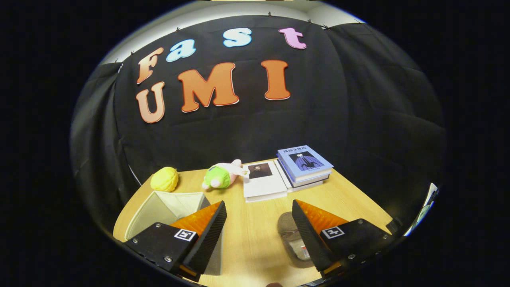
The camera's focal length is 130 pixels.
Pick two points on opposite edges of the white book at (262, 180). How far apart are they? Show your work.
True size ≈ 15.3 cm
Edge pixels: (243, 184), (281, 178)
Apparent size = √((281 - 243)² + (184 - 178)²) = 38 px
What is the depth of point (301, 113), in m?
0.775
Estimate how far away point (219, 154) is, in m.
0.804
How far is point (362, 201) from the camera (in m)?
0.322
